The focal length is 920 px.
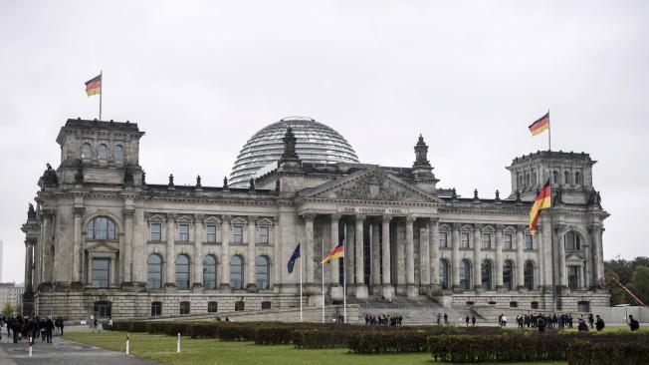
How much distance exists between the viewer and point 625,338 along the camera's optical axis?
125 feet

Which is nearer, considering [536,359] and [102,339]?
[536,359]

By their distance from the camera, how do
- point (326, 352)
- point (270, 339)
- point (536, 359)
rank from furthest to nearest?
point (270, 339)
point (326, 352)
point (536, 359)

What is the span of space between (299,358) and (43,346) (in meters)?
20.6

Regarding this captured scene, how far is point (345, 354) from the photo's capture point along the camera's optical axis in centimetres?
4503

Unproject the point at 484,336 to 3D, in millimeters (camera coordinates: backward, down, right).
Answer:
(-38719, 6501, 6754)

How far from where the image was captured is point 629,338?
3803 cm

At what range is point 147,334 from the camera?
72.9 meters

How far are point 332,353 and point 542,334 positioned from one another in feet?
34.5

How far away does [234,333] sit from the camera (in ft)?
195

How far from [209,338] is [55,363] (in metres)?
25.1

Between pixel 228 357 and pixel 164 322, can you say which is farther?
pixel 164 322

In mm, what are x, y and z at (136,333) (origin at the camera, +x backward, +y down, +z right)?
(-75312, 12400, -15429)

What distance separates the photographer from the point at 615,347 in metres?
30.8

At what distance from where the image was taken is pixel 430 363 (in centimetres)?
3828

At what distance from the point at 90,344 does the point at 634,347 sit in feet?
120

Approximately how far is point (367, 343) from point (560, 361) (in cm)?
975

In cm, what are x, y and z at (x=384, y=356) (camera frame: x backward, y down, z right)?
(-4312, 818, 284)

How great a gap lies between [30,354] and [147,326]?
30627 millimetres

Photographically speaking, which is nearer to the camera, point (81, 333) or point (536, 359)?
point (536, 359)

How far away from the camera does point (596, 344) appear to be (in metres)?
31.8

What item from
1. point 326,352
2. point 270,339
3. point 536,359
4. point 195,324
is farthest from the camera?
point 195,324

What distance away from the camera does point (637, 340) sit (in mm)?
34562
